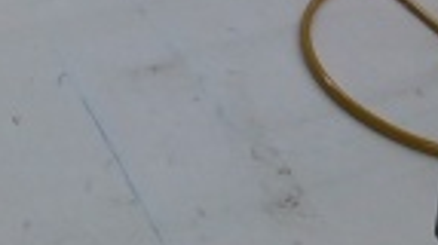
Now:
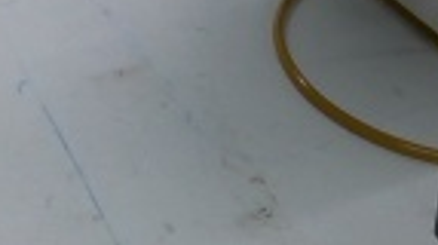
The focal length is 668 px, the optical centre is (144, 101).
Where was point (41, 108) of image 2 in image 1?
[80, 99]
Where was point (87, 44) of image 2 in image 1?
[123, 40]
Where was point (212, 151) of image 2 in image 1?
[242, 143]
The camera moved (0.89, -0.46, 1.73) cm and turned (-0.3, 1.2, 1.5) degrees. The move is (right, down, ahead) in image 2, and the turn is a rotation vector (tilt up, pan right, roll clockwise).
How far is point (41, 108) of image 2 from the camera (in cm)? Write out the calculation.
Same point in image 1: (80, 99)
Lens distortion: small
Without the rotation = (80, 99) rotated by (0.3, -1.2, -1.5) degrees = (66, 97)
Parallax in x = 66 - 41 = 25 px
Pixels from centre = 66 - 144 = -78 px
Depth = (focal length * move right - pixels from centre * move ahead) / parallax = (668 * 0.89 - (-78) * 1.73) / 25 = (594.52 - (-134.94)) / 25 = 729.46 / 25 = 29.2 cm
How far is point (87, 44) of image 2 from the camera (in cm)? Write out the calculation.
Same point in image 1: (123, 40)
Lens distortion: small
Without the rotation = (123, 40) rotated by (0.3, -1.2, -1.5) degrees = (107, 37)
Parallax in x = 107 - 87 = 20 px
Pixels from centre = 107 - 144 = -37 px
Depth = (focal length * move right - pixels from centre * move ahead) / parallax = (668 * 0.89 - (-37) * 1.73) / 20 = (594.52 - (-64.01)) / 20 = 658.53 / 20 = 32.9 cm
